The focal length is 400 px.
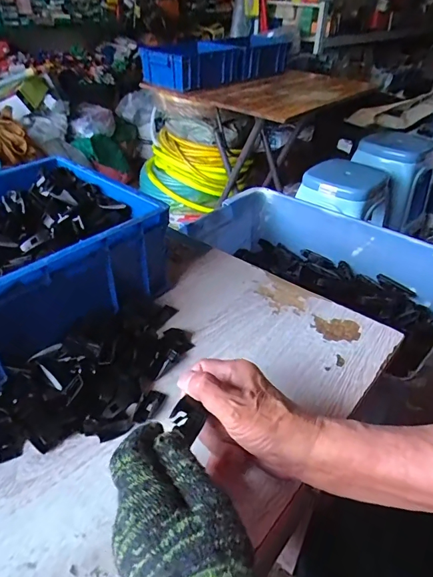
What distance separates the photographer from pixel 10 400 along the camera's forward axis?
0.39 meters

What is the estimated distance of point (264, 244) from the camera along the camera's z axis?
1.02 meters

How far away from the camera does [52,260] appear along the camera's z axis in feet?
1.33

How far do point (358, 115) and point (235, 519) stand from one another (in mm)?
2029

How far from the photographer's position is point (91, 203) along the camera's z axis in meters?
0.54

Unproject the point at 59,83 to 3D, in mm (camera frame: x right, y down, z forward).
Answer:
(-948, -1238, 2420)

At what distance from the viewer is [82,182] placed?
57.2 centimetres

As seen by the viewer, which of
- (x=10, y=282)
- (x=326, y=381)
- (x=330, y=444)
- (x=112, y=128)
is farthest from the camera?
(x=112, y=128)

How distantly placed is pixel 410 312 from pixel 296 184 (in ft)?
5.20

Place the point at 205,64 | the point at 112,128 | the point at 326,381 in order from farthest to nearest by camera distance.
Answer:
the point at 112,128 → the point at 205,64 → the point at 326,381

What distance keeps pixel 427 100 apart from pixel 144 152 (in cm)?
173.3

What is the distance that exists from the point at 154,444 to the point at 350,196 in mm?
1487

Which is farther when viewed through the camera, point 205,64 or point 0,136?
point 0,136

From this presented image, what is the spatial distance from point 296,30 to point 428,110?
0.80 meters

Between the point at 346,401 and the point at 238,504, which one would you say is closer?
the point at 238,504

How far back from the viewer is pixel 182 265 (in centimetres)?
62.1

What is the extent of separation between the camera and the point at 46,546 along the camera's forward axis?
12.35 inches

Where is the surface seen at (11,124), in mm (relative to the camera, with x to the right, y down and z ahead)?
(-919, -737, 1796)

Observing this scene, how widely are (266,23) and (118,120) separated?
3.485ft

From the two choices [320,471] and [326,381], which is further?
[326,381]

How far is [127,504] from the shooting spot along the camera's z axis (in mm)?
256

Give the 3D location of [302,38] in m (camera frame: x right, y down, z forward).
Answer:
(0.439, -1.284, 2.056)

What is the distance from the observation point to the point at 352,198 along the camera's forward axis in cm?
158.7
